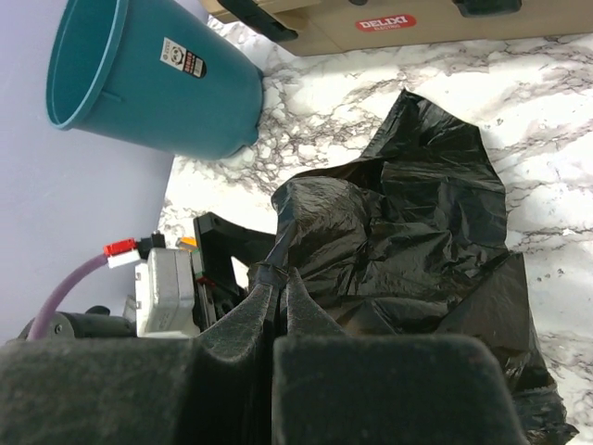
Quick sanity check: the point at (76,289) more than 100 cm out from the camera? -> No.
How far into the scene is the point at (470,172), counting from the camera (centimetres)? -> About 37.4 cm.
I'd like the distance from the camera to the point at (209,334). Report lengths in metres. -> Estimated at 0.082 m.
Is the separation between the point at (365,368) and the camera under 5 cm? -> Yes.
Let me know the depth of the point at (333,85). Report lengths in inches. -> Close to 21.5 in.
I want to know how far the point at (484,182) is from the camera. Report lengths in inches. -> It's about 14.4 in away.
